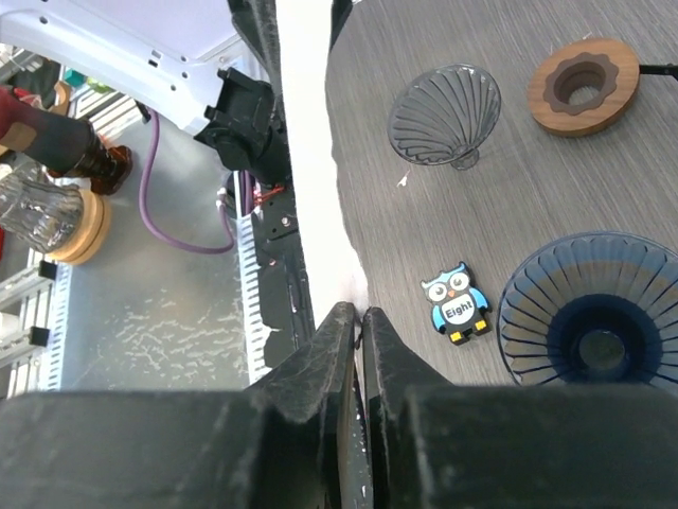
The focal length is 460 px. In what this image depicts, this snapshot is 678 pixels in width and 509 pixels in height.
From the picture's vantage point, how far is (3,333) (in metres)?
0.771

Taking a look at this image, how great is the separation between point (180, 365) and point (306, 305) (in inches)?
7.53

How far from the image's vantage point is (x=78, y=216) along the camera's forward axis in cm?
72.0

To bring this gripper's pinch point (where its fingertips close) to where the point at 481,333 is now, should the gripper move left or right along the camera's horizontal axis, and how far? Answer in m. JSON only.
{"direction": "right", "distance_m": 0.126}

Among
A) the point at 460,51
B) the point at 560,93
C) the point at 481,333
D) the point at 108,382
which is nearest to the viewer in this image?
the point at 481,333

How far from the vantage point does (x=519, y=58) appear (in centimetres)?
50.2

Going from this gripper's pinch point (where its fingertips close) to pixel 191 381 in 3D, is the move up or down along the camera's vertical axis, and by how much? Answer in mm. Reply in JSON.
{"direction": "down", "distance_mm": 135}

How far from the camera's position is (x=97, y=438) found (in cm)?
3.3

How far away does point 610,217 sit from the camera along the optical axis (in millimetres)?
398

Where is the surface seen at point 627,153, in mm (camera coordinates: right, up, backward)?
(270, 95, -410)

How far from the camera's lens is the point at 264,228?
59.3cm

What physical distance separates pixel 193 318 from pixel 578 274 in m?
0.489

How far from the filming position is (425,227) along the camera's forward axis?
1.601 ft

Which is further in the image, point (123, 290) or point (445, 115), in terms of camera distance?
point (123, 290)

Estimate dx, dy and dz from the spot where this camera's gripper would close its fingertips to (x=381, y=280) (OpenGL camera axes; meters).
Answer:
(0.041, -0.008, -0.343)

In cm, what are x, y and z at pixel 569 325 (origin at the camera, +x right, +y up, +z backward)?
(13.5, -4.1, -26.0)

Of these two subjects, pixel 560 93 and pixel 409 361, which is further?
pixel 560 93

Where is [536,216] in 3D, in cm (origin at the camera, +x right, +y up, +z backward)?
(19.2, 3.7, -43.2)

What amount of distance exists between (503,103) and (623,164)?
0.144 m

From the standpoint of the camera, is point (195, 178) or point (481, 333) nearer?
point (481, 333)

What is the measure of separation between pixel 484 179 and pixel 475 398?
18.53 inches

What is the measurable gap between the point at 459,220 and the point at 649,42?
25.5 centimetres

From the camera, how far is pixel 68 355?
27.71 inches

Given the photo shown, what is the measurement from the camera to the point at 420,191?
50.7 centimetres

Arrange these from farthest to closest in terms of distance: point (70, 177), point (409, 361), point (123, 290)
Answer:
point (70, 177)
point (123, 290)
point (409, 361)

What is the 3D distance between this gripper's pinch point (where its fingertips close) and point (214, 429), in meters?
0.117

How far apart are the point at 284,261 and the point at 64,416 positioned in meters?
0.529
